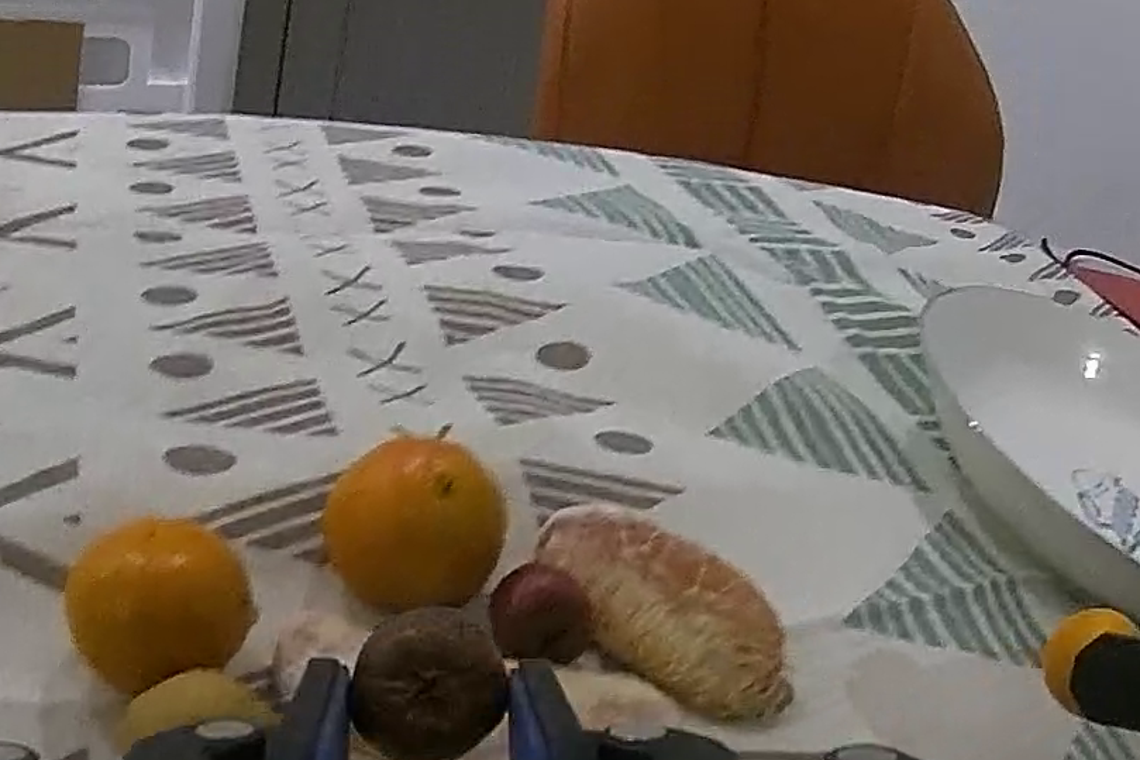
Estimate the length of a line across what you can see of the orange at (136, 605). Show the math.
Physical size ≈ 3.7 cm
Opposite edges: (69, 626), (244, 573)
Size in pixels = sqrt((244 - 69)^2 + (626 - 573)^2) = 183 px
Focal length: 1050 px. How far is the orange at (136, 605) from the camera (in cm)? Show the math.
Distance = focal length * physical size / size in pixels = 1050 * 3.7 / 183 = 21.2 cm
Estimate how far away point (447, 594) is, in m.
0.236
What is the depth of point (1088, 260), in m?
0.624
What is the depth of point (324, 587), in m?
0.244
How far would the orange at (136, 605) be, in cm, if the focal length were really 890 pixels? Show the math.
Distance = focal length * physical size / size in pixels = 890 * 3.7 / 183 = 18.0 cm
